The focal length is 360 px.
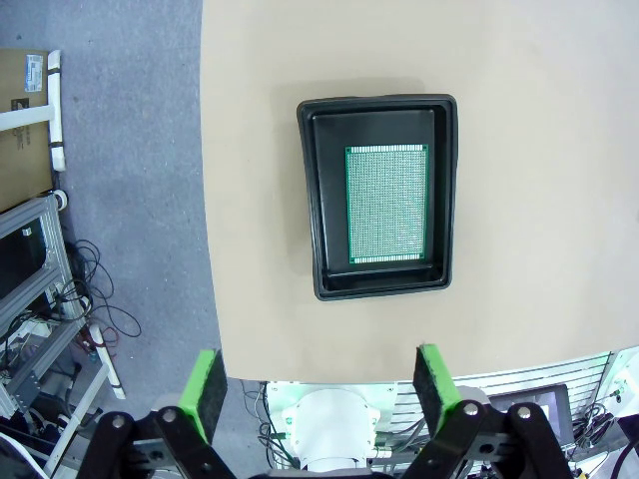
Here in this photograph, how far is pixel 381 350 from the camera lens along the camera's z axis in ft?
1.385

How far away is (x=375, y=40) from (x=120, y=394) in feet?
6.852

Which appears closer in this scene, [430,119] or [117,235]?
[430,119]

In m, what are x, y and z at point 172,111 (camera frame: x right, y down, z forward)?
(-0.520, -0.467, 1.135)

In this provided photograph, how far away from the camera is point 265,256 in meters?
0.373

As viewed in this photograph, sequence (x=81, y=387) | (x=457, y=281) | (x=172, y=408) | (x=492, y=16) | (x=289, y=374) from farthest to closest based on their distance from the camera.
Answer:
(x=81, y=387), (x=289, y=374), (x=457, y=281), (x=492, y=16), (x=172, y=408)

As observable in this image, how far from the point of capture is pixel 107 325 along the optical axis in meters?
1.508

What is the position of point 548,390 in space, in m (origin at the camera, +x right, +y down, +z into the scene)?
(0.518, 0.333, 0.650)

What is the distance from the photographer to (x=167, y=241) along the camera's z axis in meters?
1.336

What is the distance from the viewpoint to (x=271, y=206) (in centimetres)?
35.2

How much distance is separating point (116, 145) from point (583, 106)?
1.394m

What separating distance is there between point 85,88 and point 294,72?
4.088 ft

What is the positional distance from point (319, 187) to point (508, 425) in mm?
259

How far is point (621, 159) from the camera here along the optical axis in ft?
1.065

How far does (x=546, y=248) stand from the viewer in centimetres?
37.0

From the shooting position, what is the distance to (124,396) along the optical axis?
1.687 m

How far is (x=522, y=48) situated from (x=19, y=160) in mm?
1503

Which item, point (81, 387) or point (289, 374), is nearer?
point (289, 374)

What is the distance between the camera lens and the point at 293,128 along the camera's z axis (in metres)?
0.322

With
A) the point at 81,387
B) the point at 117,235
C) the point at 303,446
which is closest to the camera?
the point at 303,446

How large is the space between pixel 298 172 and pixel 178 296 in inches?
50.28

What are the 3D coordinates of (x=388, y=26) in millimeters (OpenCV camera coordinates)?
(63, -199, 284)
